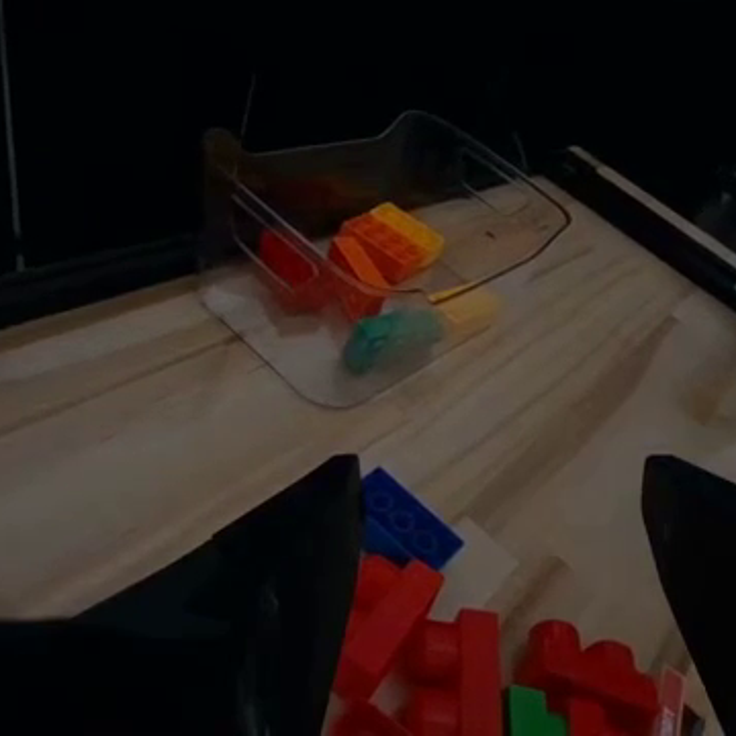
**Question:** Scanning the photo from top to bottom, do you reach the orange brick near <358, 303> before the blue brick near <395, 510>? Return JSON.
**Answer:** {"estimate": "yes"}

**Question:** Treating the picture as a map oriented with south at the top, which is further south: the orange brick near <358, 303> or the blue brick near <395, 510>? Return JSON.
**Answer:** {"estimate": "the orange brick"}

